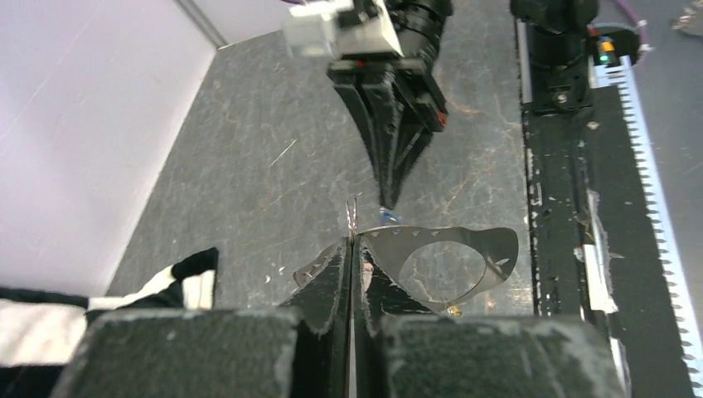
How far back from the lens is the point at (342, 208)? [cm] 53.2 cm.
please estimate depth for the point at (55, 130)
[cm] 62.1 cm.
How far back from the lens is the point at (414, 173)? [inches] 20.1 in.
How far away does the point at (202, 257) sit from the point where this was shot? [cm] 57.4 cm.
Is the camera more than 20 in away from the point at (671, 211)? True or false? False.
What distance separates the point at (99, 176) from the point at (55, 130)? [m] 0.102 m.
